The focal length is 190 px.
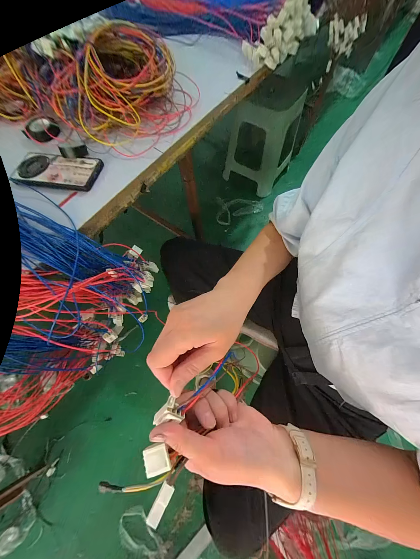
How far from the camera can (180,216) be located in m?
1.110

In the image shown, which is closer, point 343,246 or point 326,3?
point 343,246

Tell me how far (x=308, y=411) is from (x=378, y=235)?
395 mm

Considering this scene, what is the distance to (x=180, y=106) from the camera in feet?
1.369

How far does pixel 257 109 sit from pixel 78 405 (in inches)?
61.96

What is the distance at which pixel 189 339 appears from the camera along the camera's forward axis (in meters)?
0.176

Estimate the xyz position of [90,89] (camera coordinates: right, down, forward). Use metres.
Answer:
(-0.239, -0.382, 0.389)

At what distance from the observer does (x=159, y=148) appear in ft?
1.266

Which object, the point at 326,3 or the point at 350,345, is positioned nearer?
the point at 350,345

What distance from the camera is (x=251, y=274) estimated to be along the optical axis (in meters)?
0.273

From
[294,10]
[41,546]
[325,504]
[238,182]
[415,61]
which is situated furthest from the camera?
[238,182]

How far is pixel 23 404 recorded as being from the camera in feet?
1.092

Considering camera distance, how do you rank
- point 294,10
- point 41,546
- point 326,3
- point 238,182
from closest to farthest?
point 294,10 < point 326,3 < point 41,546 < point 238,182

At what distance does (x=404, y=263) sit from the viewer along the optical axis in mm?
183

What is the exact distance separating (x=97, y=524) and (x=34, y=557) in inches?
8.37

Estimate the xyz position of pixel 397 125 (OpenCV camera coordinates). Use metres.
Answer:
(0.159, -0.131, 0.164)

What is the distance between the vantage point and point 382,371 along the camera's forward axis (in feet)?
0.664

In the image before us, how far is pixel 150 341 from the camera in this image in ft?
3.231

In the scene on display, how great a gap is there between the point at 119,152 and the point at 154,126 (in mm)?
97

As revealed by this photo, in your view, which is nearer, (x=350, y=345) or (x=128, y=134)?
(x=350, y=345)

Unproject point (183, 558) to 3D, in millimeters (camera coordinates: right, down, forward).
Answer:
(-89, 949, 658)

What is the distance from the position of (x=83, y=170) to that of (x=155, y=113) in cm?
20.2

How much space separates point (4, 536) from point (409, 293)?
1.396 m
